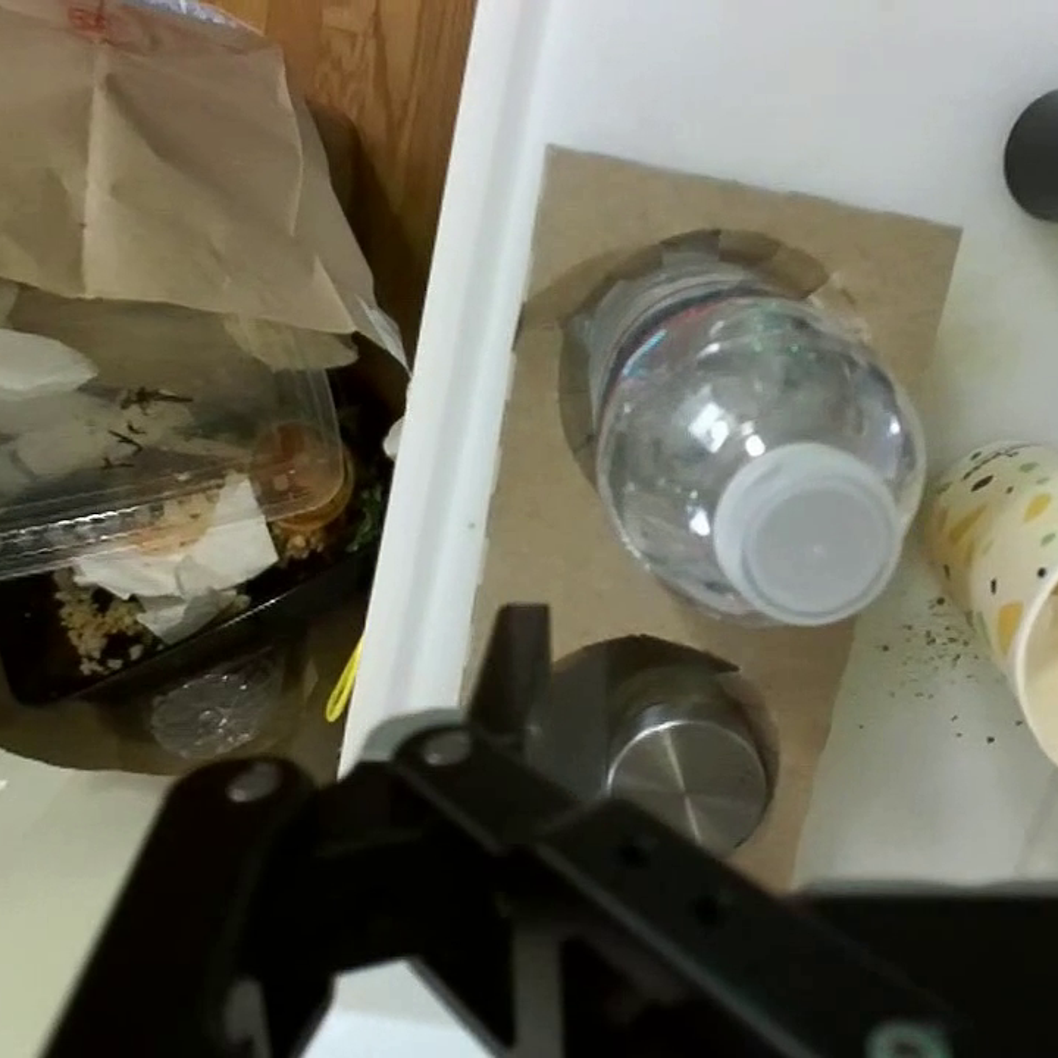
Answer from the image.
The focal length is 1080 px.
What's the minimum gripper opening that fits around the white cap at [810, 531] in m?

0.028 m.

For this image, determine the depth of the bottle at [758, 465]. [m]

0.173 m.

